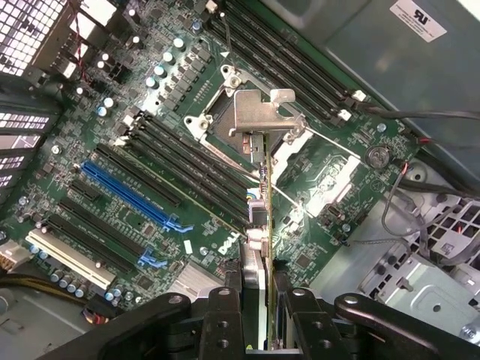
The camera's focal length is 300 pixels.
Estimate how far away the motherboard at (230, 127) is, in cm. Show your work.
Actual size: about 30.4 cm
Edge pixels: (106, 298), (298, 34)
Size in pixels = sqrt((298 - 106)^2 + (298 - 34)^2) = 326 px
Distance = focal length * actual size / size in pixels = 300 * 30.4 / 326 = 28.0 cm
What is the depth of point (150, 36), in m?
0.26
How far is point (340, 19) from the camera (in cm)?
20.6
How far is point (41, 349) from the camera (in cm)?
23.2
